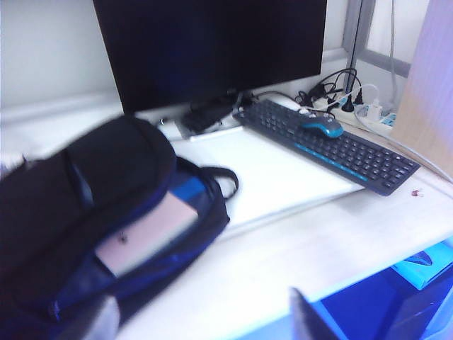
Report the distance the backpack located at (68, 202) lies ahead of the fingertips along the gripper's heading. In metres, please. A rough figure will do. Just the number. 0.32
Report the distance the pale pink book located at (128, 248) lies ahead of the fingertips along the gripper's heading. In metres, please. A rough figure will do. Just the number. 0.31
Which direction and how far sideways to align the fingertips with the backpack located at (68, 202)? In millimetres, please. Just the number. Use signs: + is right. -233
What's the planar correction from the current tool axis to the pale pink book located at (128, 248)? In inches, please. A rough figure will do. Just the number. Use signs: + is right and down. -6, 10
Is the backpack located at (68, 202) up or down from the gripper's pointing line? down
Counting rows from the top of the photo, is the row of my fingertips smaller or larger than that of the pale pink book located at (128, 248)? larger
